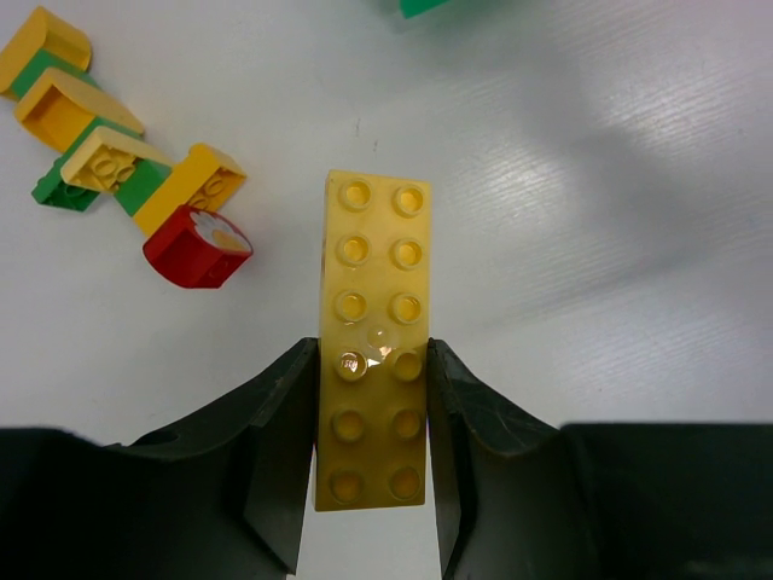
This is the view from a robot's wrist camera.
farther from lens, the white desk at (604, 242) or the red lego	the white desk
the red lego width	0.051 m
